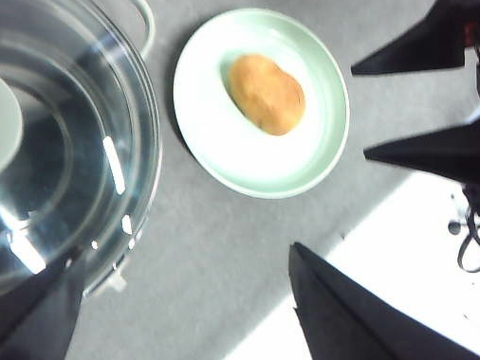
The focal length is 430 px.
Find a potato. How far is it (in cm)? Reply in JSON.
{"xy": [267, 92], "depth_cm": 43.6}
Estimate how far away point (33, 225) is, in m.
0.359
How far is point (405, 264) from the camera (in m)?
0.503
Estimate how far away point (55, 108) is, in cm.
37.0
